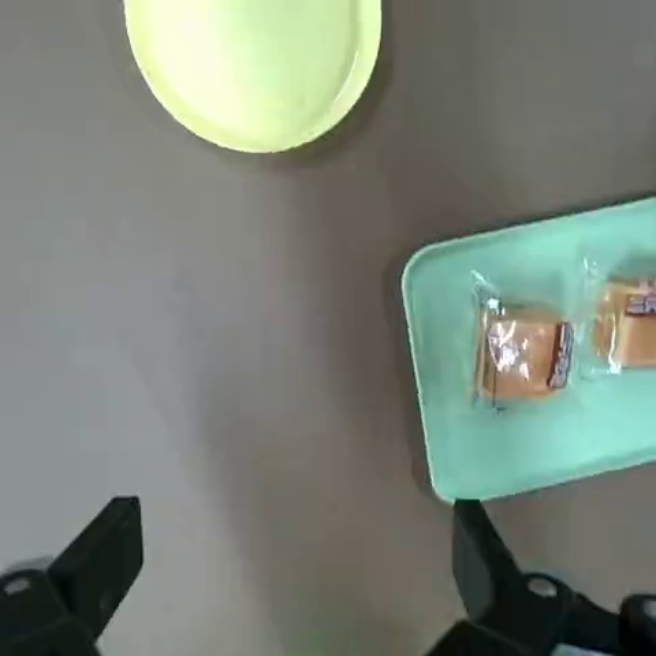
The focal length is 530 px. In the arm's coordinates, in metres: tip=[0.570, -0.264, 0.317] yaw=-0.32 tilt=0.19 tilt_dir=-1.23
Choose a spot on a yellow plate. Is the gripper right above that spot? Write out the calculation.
Yellow plate: pixel (258, 74)
Going straight down, the gripper lands at: (282, 295)
Offset right in the picture ≈ -0.014 m
Offset up in the picture ≈ 0.176 m
Picture right, in the arm's axes = (cos(yaw), sin(yaw)) = (cos(-0.32), sin(-0.32)) = (0.949, -0.315)
Picture up, in the arm's axes = (-sin(yaw), cos(yaw)) = (0.315, 0.949)
Move = offset right × picture right + offset up × picture up = -0.014 × (0.949, -0.315) + 0.176 × (0.315, 0.949) = (0.042, 0.171) m
New position = tip + move = (0.570, -0.264) + (0.042, 0.171) = (0.612, -0.093) m
Distance to move = √(0.042² + 0.171²) = 0.176 m
Lined up (within 0.02 m)? 0.176 ≥ 0.02, so no
